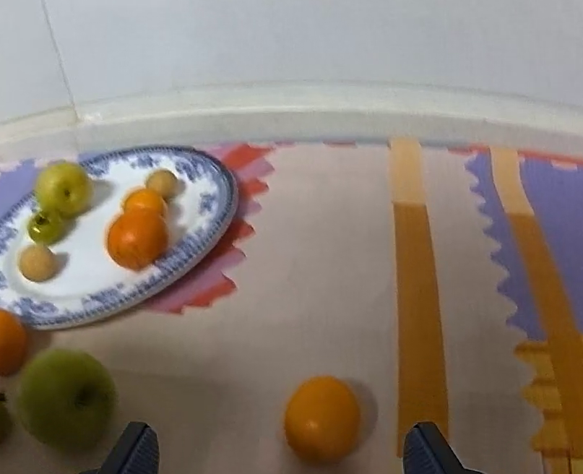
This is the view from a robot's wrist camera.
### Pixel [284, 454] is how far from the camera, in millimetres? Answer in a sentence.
From the lens, pixel [284, 454] is about 179 mm away.

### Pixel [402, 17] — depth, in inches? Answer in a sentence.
From the lens, pixel [402, 17] is about 12.5 in away.

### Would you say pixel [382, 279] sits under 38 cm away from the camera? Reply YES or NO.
YES.

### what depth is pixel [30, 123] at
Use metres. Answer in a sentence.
Pixel [30, 123] lies at roughly 0.423 m from the camera.

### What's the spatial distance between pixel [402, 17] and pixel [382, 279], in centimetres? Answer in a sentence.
The distance from pixel [402, 17] to pixel [382, 279] is 21.3 cm.

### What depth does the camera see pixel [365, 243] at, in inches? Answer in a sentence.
Relative to the camera, pixel [365, 243] sits at a depth of 11.4 in.

